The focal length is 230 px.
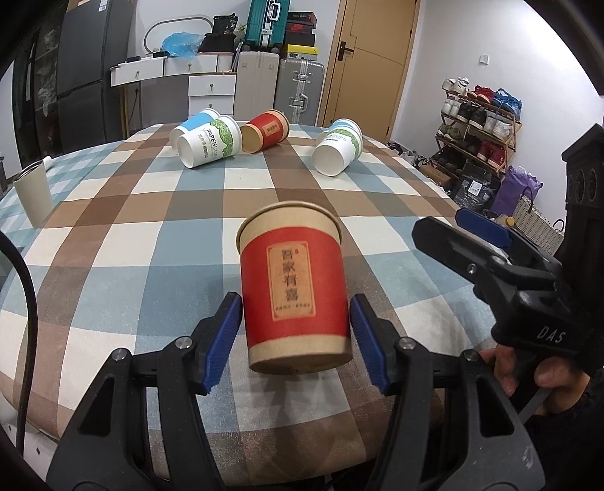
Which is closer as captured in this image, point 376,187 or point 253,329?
point 253,329

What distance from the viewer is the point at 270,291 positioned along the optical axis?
105mm

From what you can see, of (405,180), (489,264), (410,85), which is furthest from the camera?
(410,85)

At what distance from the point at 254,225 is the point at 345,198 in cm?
20.1

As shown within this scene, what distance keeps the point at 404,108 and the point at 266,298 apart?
2863 millimetres

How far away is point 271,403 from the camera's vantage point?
0.356 ft

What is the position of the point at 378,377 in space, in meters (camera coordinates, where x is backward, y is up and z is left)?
(-0.068, -0.050, -0.029)

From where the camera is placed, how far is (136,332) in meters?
0.12

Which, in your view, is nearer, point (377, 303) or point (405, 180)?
point (377, 303)

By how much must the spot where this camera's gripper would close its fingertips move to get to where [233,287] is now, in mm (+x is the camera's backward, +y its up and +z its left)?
(-39, -3, 47)

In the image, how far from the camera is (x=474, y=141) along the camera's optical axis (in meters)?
1.26

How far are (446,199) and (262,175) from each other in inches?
13.87

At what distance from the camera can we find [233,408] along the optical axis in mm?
102

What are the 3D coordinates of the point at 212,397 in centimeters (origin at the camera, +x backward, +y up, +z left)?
(-10.4, -9.3, 4.8)

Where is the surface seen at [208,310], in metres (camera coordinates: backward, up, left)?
(-0.150, -0.052, 0.062)

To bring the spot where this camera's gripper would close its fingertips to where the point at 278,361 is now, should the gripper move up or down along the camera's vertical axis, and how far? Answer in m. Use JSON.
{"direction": "down", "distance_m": 0.019}

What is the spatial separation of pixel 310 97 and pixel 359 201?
1.60 metres

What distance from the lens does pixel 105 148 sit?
1.835 feet

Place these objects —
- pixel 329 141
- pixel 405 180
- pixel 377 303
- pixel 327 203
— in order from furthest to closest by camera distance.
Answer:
pixel 405 180, pixel 329 141, pixel 327 203, pixel 377 303

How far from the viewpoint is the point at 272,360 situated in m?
0.09

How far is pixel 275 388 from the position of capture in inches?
4.57

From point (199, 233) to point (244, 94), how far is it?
5.312 ft

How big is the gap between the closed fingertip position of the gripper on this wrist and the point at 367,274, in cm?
9.7

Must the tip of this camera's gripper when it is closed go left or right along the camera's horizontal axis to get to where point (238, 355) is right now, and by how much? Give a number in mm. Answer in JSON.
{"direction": "left", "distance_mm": 36}

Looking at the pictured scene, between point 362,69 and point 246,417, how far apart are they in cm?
263.5

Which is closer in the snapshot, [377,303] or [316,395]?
[316,395]

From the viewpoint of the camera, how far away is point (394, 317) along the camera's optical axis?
0.547 ft
